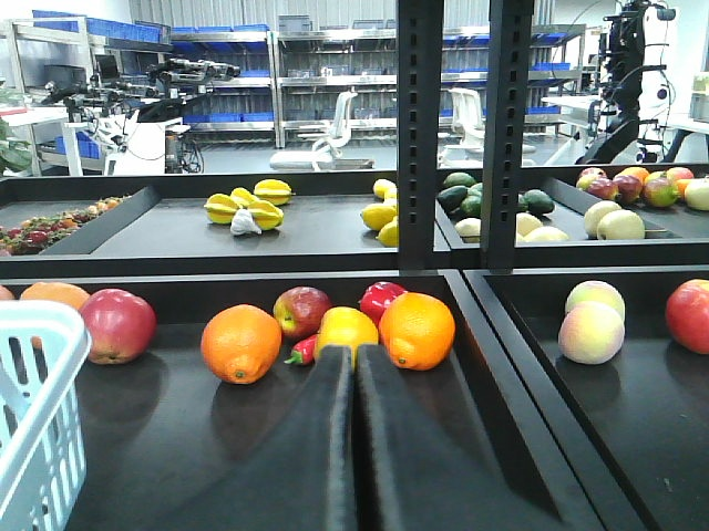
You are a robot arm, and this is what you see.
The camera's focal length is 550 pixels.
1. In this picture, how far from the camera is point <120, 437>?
56.5 cm
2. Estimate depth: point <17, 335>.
41.7 cm
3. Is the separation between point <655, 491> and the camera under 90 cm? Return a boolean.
true
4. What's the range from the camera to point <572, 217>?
128.4 cm
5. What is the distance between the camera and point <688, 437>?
53.6 cm
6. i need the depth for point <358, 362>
11.0 cm
